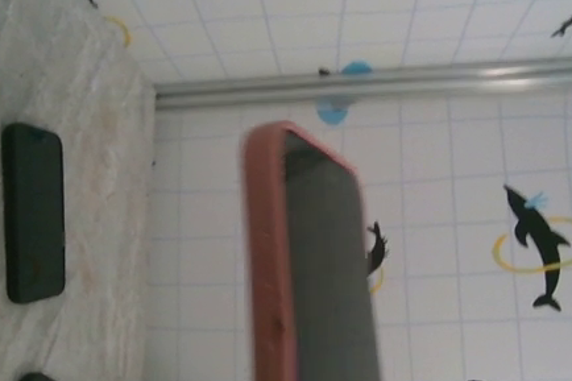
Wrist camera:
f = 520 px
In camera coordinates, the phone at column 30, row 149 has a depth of 43.4 centimetres.
